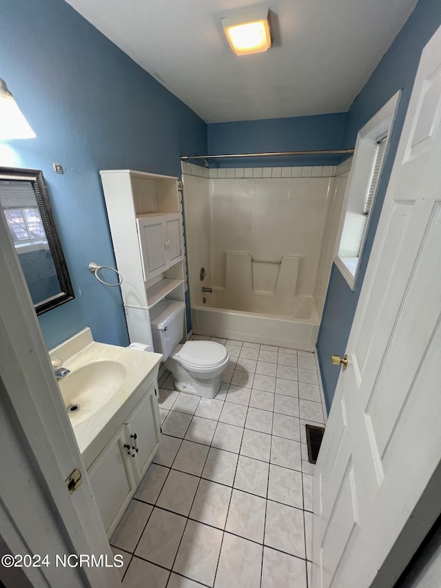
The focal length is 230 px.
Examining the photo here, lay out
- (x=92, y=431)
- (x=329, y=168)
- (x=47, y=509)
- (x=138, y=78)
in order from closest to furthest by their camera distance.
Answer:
(x=47, y=509), (x=92, y=431), (x=138, y=78), (x=329, y=168)

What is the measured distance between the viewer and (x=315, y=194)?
262 centimetres

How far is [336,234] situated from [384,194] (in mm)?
1051

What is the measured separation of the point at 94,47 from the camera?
1.18m

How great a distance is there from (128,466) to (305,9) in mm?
2315

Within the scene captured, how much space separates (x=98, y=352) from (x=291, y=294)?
2.40m

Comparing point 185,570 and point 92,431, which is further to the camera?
point 185,570

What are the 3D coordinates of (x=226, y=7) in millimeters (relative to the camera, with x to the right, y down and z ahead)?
(27, -1296, 1042)

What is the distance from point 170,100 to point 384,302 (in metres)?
2.16

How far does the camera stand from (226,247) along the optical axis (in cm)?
310

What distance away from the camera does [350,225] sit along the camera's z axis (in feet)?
6.27

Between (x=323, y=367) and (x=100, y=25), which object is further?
(x=323, y=367)

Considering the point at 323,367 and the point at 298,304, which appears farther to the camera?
the point at 298,304

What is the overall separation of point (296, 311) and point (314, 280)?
45 cm

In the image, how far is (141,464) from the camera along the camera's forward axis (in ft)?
4.21

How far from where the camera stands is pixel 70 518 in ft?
1.68

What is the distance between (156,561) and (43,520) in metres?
1.00

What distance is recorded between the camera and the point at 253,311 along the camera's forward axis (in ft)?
10.6

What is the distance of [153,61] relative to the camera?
4.74ft

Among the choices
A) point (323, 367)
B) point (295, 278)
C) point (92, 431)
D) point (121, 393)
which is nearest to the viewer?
point (92, 431)

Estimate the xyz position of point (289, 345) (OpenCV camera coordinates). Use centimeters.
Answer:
(76, 56, 252)

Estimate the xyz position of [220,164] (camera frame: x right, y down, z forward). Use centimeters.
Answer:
(0, -155, 276)

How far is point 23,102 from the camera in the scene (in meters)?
0.92
